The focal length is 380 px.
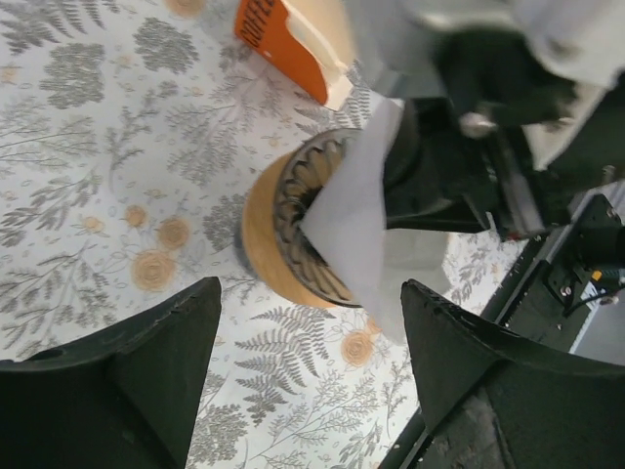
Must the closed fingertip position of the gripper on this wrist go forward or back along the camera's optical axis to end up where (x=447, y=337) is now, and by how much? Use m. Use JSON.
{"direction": "back", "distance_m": 0.051}

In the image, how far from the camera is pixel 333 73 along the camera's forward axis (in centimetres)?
40.8

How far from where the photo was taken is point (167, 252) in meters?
0.375

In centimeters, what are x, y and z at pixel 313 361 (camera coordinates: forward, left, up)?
(42.0, 0.0, -13.6)

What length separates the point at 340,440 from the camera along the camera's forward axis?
423 millimetres

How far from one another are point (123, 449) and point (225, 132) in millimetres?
370

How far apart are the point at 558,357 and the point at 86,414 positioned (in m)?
0.087

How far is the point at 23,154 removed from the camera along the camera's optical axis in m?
0.338

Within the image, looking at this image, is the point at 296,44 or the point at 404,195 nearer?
the point at 404,195

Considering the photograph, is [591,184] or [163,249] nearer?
[591,184]

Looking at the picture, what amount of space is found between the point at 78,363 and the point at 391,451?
46.3 cm

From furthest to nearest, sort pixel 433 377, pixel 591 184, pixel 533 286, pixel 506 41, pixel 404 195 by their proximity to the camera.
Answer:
pixel 533 286 > pixel 404 195 > pixel 591 184 > pixel 433 377 > pixel 506 41

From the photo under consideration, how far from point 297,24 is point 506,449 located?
35.9cm

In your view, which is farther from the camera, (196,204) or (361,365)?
(361,365)

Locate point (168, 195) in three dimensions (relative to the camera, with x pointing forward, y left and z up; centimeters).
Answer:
(38.0, 14.6, 4.2)

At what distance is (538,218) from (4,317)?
1.311 ft

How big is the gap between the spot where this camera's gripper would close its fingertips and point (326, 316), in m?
0.290

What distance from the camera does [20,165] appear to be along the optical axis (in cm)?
33.6

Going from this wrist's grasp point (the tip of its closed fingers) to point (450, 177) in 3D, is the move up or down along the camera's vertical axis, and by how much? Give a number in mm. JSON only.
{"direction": "up", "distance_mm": 39}

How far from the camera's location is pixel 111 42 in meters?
0.373

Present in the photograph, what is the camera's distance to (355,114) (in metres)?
0.468

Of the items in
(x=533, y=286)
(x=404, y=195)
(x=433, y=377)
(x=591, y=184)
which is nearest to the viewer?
(x=433, y=377)

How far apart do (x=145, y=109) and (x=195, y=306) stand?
0.329 m

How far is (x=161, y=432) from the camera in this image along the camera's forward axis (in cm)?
9.3

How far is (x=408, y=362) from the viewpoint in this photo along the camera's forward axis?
1.521 ft

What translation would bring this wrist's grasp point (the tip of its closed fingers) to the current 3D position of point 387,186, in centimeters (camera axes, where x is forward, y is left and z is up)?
(3.3, -3.7, 4.4)

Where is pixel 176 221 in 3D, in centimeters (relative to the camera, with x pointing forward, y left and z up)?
(38.1, 13.8, 1.7)
